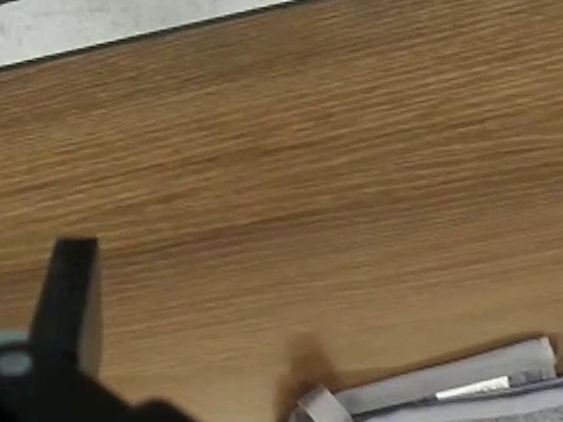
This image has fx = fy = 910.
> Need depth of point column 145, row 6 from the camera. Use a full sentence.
The distance from the camera to point column 145, row 6 is 1077 mm.
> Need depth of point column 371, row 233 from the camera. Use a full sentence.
The distance from the camera to point column 371, row 233 is 497 mm.
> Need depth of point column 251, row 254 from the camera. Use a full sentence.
The distance from the camera to point column 251, row 254 is 496 mm.
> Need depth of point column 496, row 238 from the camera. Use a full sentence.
The distance from the camera to point column 496, row 238 is 503 mm.
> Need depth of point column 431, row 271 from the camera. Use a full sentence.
The distance from the camera to point column 431, row 271 is 508 mm.
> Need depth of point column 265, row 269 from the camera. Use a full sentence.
The distance from the camera to point column 265, row 269 is 500 mm.
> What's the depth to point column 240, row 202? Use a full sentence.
The estimated depth of point column 240, row 202 from the camera is 485 mm.
